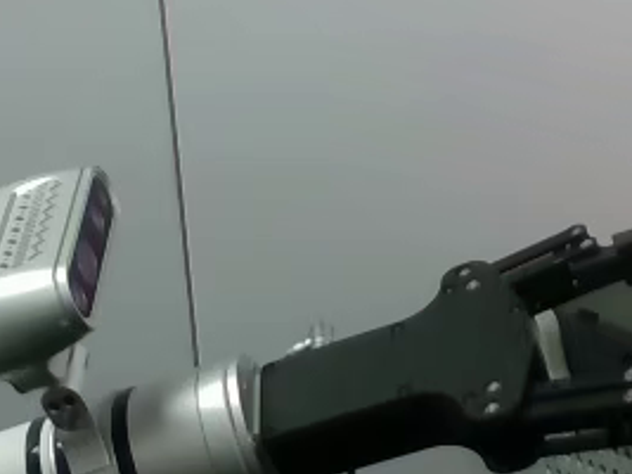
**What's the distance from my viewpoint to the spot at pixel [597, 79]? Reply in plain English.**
The camera is separated from the spot at pixel [597, 79] by 35.8 inches.

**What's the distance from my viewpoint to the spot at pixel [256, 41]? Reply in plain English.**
The camera is separated from the spot at pixel [256, 41] by 33.3 inches.

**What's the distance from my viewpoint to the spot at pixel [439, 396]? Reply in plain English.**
The camera is separated from the spot at pixel [439, 396] by 19.4 inches.

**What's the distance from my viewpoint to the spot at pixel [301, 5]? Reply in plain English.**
The camera is separated from the spot at pixel [301, 5] by 33.5 inches.

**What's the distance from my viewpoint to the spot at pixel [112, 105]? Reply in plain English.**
The camera is separated from the spot at pixel [112, 105] by 32.6 inches.

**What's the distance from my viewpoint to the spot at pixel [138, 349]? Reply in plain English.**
The camera is separated from the spot at pixel [138, 349] by 33.5 inches.

